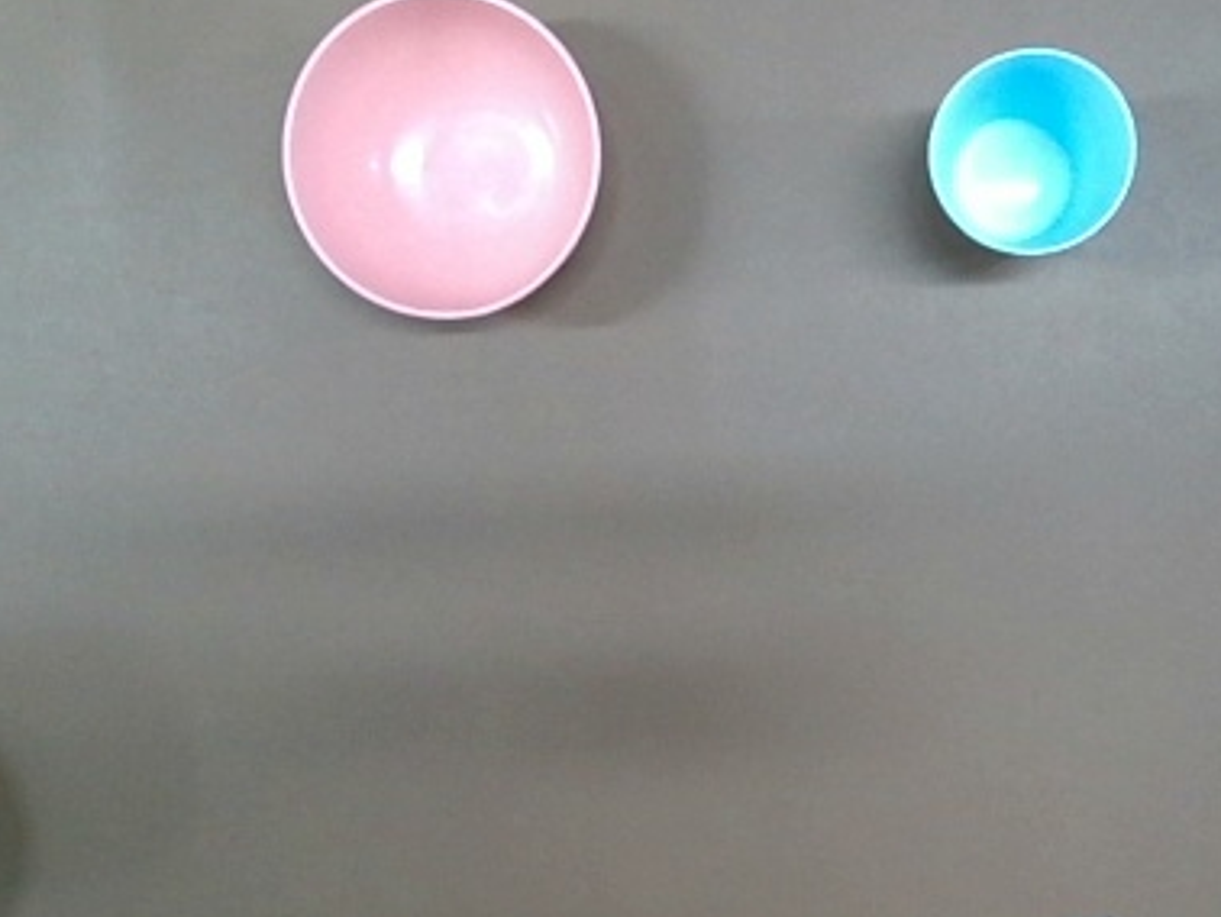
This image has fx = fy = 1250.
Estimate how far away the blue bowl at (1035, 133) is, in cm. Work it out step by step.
True span ~ 8.6 cm
Opposite edges: (1032, 50), (1032, 253)
Span in the image = 253 - 50 = 203 px
Depth = focal length * true span / span in the image = 1250 * 8.6 / 203 = 53.0 cm
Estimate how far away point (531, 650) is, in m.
0.588
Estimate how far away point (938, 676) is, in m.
0.573
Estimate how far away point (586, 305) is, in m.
0.570
